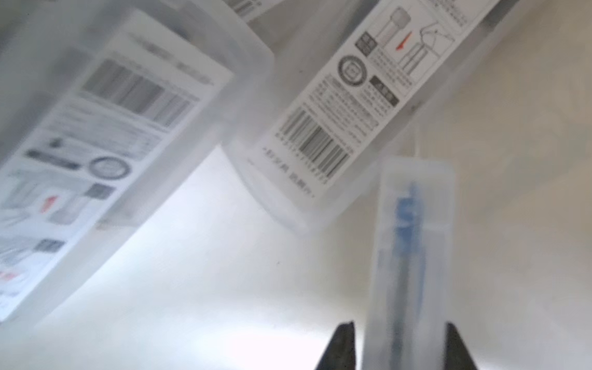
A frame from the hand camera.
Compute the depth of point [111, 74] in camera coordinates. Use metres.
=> 0.089 metres
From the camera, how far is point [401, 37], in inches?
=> 4.0 inches
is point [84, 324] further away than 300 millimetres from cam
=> no
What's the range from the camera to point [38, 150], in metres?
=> 0.096 metres
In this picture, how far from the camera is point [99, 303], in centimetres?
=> 12.6 centimetres
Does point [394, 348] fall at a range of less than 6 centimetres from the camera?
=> no
